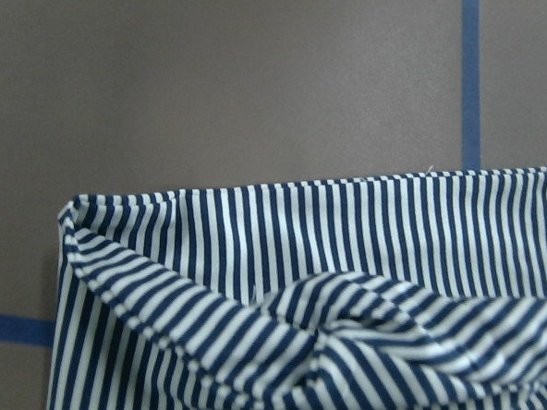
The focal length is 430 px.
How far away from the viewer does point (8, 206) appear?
7.37 inches

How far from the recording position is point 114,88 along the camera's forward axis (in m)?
0.206

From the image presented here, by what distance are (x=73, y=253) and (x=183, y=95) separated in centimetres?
9.0

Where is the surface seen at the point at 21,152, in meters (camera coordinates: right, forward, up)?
(-0.114, 0.194, 0.024)

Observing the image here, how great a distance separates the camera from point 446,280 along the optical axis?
0.199 m

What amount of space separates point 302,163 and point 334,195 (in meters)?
0.022

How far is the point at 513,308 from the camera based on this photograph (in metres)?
0.183

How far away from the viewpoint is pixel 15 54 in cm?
20.4

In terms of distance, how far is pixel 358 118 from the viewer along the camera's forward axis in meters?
0.216

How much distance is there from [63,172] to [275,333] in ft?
0.392

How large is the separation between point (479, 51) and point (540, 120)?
0.164 feet

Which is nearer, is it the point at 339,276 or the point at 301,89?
the point at 339,276

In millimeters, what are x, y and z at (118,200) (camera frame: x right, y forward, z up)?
(-65, 182, 2)

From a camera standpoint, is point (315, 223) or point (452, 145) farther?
point (452, 145)

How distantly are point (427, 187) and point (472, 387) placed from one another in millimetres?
90

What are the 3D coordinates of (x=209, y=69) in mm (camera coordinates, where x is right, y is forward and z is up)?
(-32, 214, 67)

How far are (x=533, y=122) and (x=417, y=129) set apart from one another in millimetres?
67

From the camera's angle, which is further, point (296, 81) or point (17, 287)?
point (296, 81)

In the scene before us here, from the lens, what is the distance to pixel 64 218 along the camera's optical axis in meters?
0.173

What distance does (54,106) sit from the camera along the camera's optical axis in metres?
0.200

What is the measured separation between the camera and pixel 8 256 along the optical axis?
0.182m
